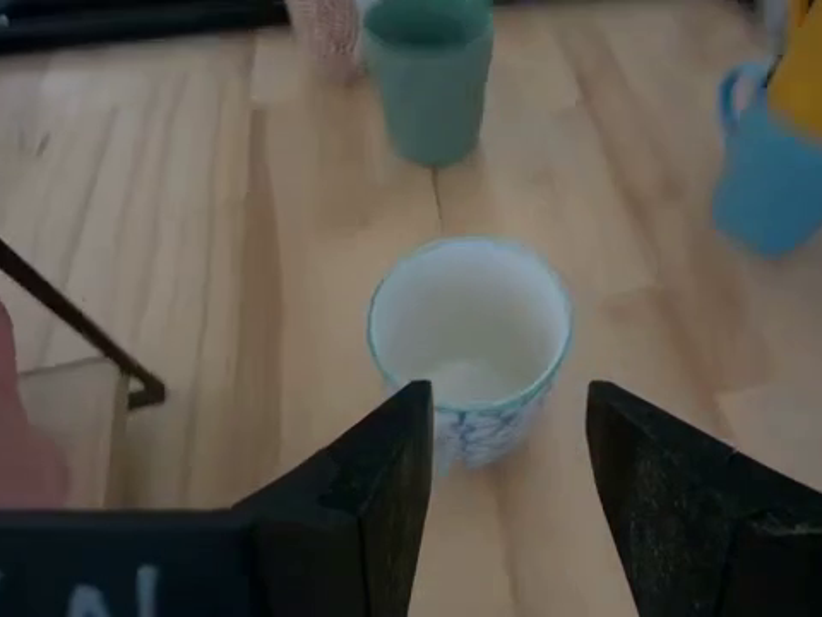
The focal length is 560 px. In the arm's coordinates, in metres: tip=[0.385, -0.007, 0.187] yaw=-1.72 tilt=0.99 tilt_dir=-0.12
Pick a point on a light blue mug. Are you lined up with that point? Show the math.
Light blue mug: pixel (783, 163)
Where the gripper would land, going straight down: (511, 595)
Gap right in the picture ≈ 0.167 m
Gap up in the picture ≈ 0.210 m
Picture right, in the arm's axes = (cos(yaw), sin(yaw)) = (cos(-1.72), sin(-1.72)) = (-0.149, -0.989)
Picture up, in the arm's axes = (-sin(yaw), cos(yaw)) = (0.989, -0.149)
Move = gap right · picture right + gap up · picture up = 0.167 · (-0.149, -0.989) + 0.210 · (0.989, -0.149) = (0.183, -0.196) m
New position = tip + move = (0.385, -0.007) + (0.183, -0.196) = (0.568, -0.203) m
Distance to move = √(0.183² + (-0.196)²) = 0.268 m
Lined up (within 0.02 m)? 0.268 ≥ 0.02, so no
